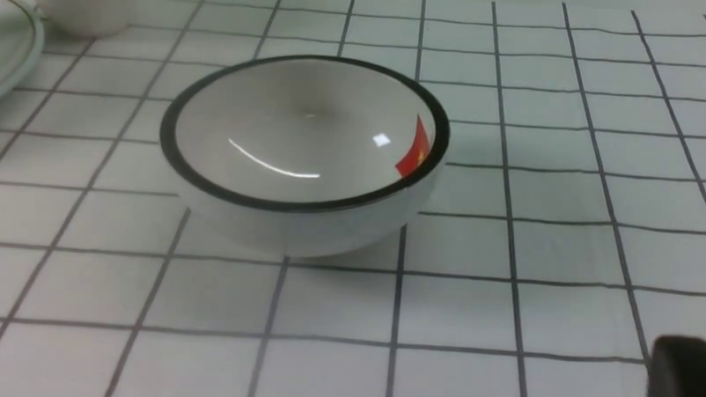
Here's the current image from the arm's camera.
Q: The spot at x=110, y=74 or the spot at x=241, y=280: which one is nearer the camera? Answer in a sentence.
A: Measured from the camera, the closer of the spot at x=110, y=74 and the spot at x=241, y=280 is the spot at x=241, y=280.
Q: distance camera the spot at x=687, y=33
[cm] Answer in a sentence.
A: The spot at x=687, y=33 is at a depth of 51.1 cm.
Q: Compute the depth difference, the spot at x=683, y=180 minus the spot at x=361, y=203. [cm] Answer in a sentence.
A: Compared with the spot at x=361, y=203, the spot at x=683, y=180 is farther from the lens by 9.5 cm.
